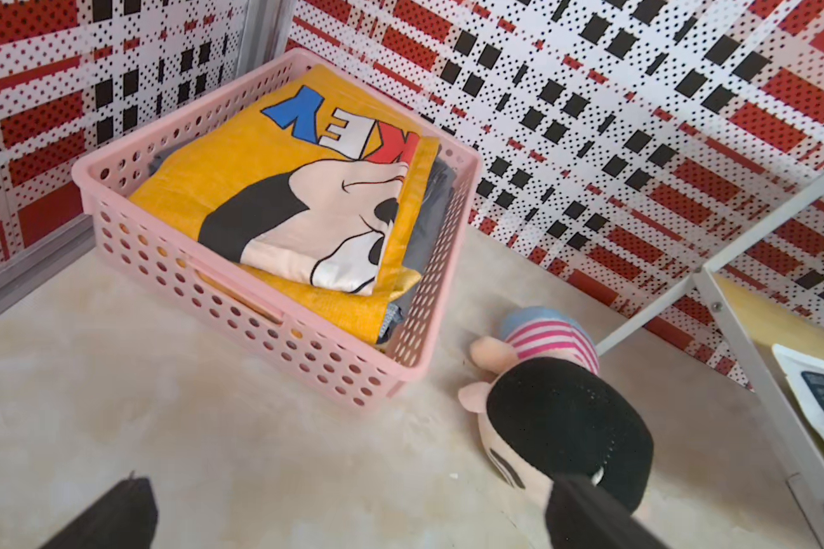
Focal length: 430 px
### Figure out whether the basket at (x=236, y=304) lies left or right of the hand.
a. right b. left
b. left

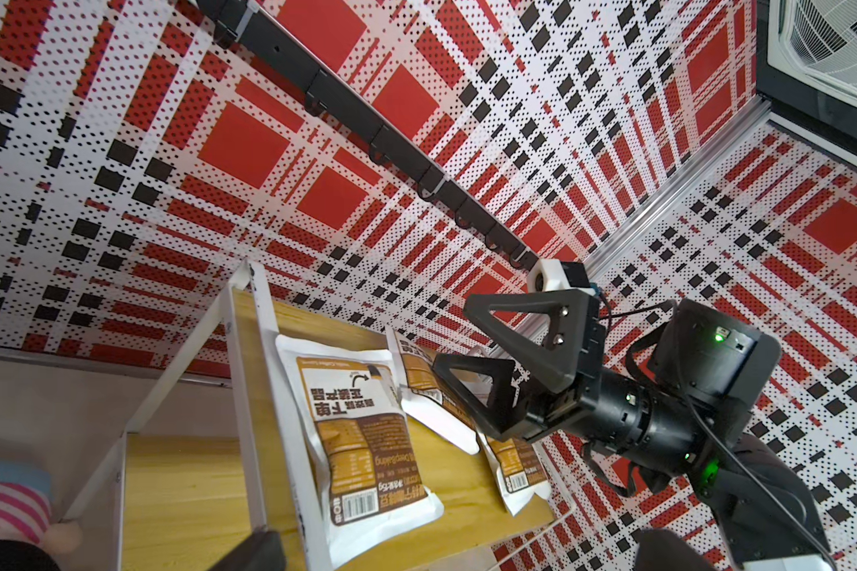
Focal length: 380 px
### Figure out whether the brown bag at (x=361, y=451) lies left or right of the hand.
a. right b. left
b. left

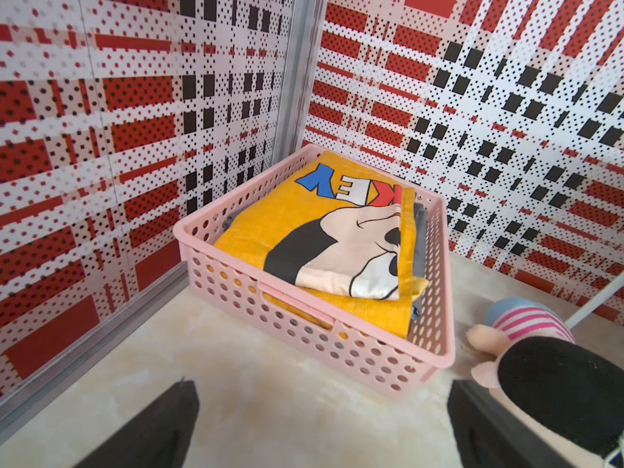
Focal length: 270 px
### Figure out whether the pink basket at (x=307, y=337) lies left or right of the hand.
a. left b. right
a. left

